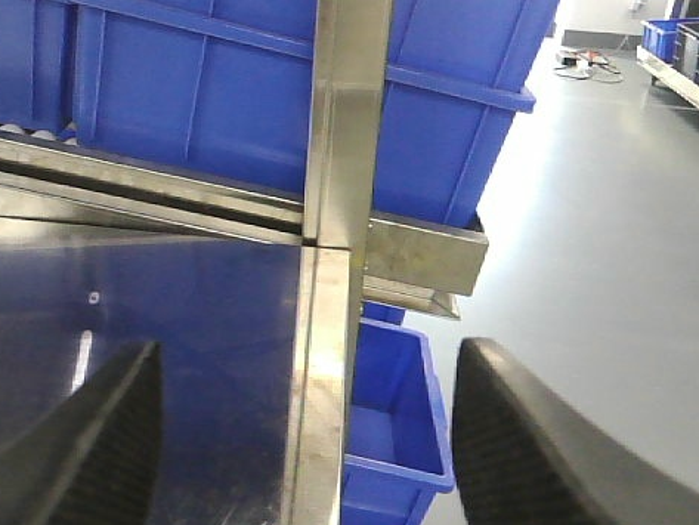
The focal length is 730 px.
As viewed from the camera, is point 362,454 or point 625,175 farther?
point 625,175

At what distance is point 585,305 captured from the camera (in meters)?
2.524

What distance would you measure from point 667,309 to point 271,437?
92.11 inches

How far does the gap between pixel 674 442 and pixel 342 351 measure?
170.1cm

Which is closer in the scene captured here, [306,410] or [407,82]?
[306,410]

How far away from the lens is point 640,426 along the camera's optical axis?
80.22 inches

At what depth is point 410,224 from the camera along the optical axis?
79.6cm

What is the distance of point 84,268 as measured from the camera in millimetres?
643

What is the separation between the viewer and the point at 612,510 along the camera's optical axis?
0.247ft

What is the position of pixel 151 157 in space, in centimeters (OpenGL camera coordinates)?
(-21.8, 11.5, -78.9)

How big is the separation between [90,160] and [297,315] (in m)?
0.295

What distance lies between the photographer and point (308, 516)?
441 millimetres

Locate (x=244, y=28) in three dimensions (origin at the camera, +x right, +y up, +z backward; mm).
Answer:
(-104, 232, -708)

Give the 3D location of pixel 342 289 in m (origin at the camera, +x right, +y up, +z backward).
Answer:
(-0.007, -0.024, -0.663)

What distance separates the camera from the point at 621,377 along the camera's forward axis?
220.8 centimetres

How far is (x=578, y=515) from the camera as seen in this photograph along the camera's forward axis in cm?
7.8

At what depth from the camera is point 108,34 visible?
72.0 cm

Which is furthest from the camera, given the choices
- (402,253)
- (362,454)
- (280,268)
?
(362,454)

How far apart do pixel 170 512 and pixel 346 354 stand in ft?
0.651

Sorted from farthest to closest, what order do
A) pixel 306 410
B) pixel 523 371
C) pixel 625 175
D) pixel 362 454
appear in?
pixel 625 175 > pixel 362 454 > pixel 306 410 > pixel 523 371

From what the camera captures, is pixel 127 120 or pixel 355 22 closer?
pixel 355 22

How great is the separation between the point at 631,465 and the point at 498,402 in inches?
0.76

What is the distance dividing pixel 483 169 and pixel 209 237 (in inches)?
11.96
